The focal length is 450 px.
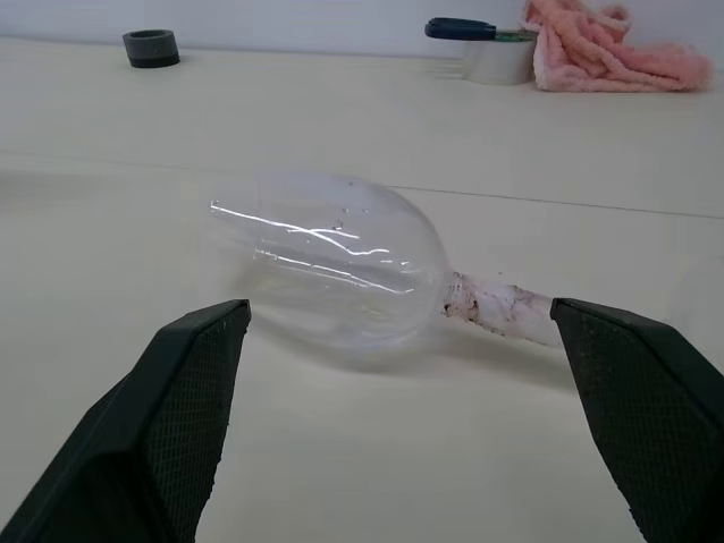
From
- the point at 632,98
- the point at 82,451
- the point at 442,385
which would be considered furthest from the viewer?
the point at 632,98

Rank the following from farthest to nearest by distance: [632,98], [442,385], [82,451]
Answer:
[632,98] > [442,385] > [82,451]

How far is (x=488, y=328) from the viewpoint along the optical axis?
167mm

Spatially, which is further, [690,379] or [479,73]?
[479,73]

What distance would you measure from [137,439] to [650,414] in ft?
0.244

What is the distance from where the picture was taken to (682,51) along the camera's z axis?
50.7 centimetres

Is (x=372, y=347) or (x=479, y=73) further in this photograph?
(x=479, y=73)

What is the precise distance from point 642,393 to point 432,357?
110mm

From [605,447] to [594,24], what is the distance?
0.569 metres

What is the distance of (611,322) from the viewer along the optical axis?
8.1 cm

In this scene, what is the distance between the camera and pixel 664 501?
0.218 feet

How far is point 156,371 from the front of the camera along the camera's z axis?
0.214 ft

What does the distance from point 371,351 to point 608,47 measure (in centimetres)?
50.0

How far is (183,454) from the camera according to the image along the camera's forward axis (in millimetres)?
65

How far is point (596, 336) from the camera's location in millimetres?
85

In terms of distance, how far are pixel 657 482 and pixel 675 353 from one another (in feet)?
0.065

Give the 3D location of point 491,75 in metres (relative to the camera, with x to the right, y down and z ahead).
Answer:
(0.151, -0.228, 0.519)

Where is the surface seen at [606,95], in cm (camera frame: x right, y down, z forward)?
(26.6, -19.1, 48.5)

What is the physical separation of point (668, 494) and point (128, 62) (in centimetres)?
73.6

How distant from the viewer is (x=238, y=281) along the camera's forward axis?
214 mm

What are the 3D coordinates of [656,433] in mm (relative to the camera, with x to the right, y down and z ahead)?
(45, 25, 68)

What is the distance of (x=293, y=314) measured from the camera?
0.195 metres

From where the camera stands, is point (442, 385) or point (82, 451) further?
point (442, 385)
